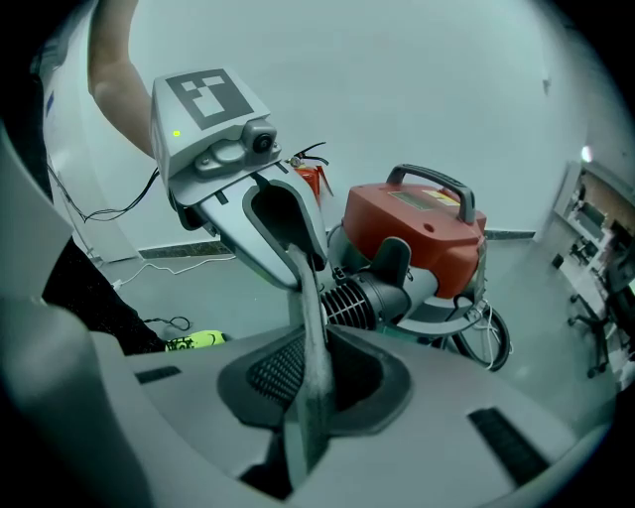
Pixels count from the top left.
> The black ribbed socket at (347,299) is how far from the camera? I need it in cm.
The depth is 12.7 centimetres.
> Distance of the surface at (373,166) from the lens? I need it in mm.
518 millimetres.
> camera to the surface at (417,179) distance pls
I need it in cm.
About 53.6 centimetres.
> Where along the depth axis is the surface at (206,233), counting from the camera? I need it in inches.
Roughly 28.0 inches.
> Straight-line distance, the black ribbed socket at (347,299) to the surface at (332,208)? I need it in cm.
56.2 centimetres
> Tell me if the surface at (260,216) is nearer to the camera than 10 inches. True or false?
true
